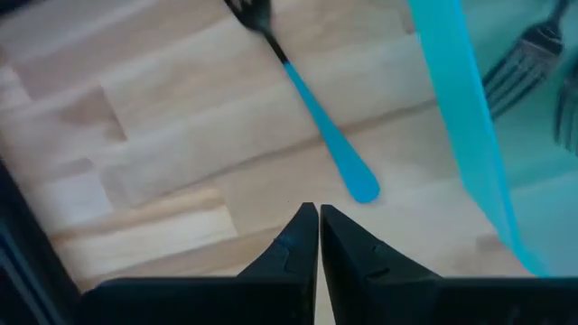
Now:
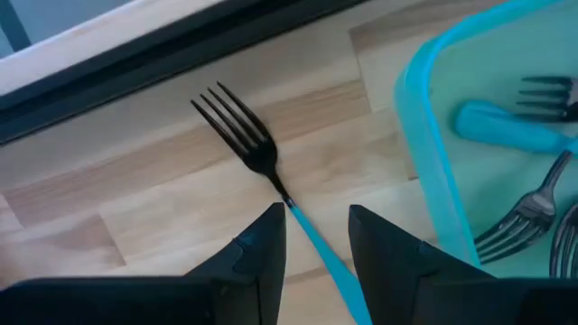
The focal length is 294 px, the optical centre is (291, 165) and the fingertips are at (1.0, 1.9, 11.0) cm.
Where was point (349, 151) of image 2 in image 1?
[344, 2]
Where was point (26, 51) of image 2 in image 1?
out of view
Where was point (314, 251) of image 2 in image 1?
[309, 118]
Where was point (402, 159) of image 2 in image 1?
[398, 9]
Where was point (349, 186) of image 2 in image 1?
[344, 42]
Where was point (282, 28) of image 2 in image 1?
out of view
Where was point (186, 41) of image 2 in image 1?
out of view
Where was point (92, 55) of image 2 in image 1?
out of view
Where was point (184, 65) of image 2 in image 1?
out of view
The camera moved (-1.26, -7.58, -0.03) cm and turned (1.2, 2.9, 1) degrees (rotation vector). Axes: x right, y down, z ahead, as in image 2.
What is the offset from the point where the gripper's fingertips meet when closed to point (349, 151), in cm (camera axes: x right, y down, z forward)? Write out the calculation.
Match in image 1: (344, 2)
Lens distortion: small
Corrected for the turn = (344, 2) rotated by (-1.2, -2.9, -1) degrees = (326, 10)
Shift in y = 10 - 151 = -141 px
Pixels from centre = 10 - 165 = -155 px
Depth = (focal length * move down - pixels from centre * move ahead) / shift = (294 * (-7.58) - (-155) * (-0.03)) / (-141) = (-2228.52 - 4.65) / (-141) = -2233.17 / (-141) = 15.8 cm
Right of the camera = (x - centre x) * depth / focal length = (349 - 291) * 15.8 / 294 = 3.1 cm
Down from the camera = (y - centre y) * depth / focal length = (151 - 165) * 15.8 / 294 = -0.8 cm
Offset = (right, down, depth) - fingertips = (3.1, -0.8, 15.8) - (1.0, 1.9, 11.0) = (2.1, -2.7, 4.8) cm
Between the fingers? no
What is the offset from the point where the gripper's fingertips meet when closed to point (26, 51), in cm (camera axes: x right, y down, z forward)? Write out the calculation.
Match in image 1: out of view, so can't triangulate
Depth: about 14.8 cm
Right of the camera: about -13.5 cm
Down from the camera: about -5.8 cm
Offset = (right, down, depth) - fingertips = (-13.5, -5.8, 14.8) - (1.0, 1.9, 11.0) = (-14.5, -7.7, 3.8) cm
Between the fingers? no
